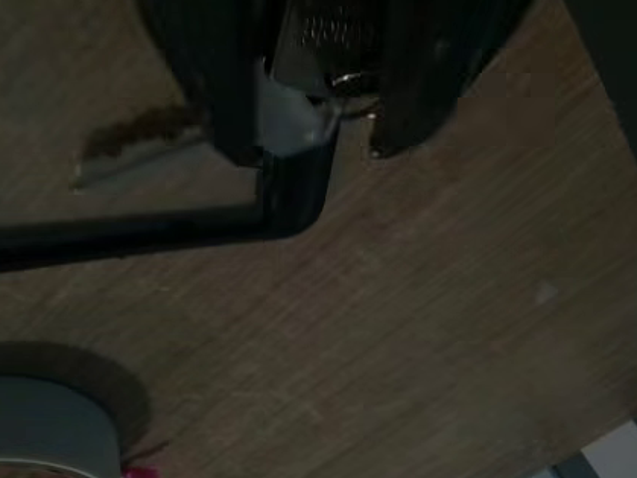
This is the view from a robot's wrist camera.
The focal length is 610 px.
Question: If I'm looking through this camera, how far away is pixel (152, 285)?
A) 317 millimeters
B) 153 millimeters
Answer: B

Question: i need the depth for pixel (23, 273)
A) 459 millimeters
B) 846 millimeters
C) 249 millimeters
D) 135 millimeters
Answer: D

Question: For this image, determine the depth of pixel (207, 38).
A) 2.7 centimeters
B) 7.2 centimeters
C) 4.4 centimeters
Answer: B

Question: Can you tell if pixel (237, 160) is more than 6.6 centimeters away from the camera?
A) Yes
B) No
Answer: A

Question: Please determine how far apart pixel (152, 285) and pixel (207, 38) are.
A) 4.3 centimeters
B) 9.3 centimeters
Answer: B

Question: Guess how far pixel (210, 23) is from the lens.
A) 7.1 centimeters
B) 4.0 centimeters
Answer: A

